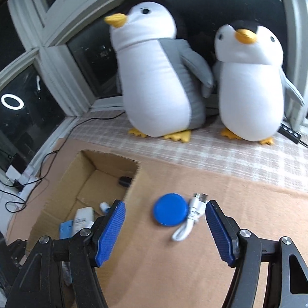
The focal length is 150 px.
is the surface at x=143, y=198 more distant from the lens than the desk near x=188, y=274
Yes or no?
Yes
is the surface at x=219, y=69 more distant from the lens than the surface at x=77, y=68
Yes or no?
No
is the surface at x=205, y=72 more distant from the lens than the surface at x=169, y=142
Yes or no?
No
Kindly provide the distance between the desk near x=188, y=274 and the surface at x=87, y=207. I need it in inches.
About 8.5 in
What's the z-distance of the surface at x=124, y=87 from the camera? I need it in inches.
About 10.9 in
